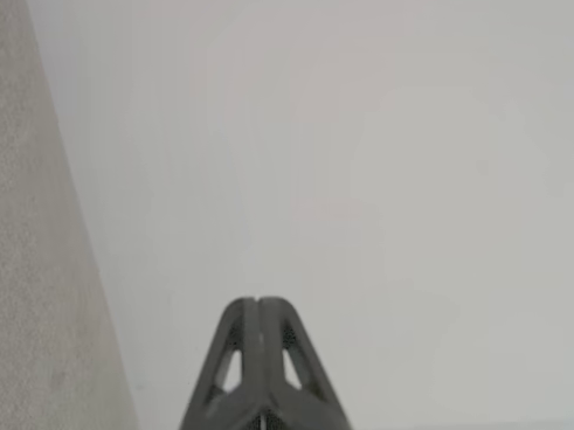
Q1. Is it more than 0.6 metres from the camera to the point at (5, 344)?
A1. no

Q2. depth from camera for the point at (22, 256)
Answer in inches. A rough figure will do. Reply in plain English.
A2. In camera coordinates, the point at (22, 256) has a depth of 12 inches.

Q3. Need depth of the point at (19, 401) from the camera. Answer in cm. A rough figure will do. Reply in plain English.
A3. The point at (19, 401) lies at roughly 29 centimetres from the camera.

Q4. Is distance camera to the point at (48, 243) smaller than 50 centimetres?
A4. yes

